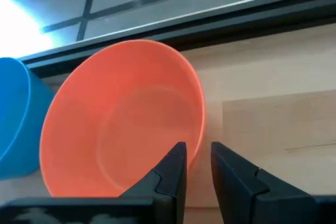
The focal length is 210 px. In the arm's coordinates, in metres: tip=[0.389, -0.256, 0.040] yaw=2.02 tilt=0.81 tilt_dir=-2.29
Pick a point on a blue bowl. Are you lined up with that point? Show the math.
Blue bowl: at (0, 118)
Going straight down, the gripper lands at: (203, 153)
Gap right in the picture ≈ -0.227 m
Gap up in the picture ≈ 0.057 m
Picture right, in the arm's axes = (cos(yaw), sin(yaw)) = (cos(2.02), sin(2.02)) = (-0.434, 0.901)
Picture up, in the arm's axes = (-sin(yaw), cos(yaw)) = (-0.901, -0.434)
Move = gap right × picture right + gap up × picture up = -0.227 × (-0.434, 0.901) + 0.057 × (-0.901, -0.434) = (0.047, -0.229) m
Goal = tip + move = (0.389, -0.256) + (0.047, -0.229) = (0.436, -0.485) m
Distance to move = √(0.047² + (-0.229)²) = 0.234 m
Lined up (within 0.02 m)? 0.234 ≥ 0.02, so no
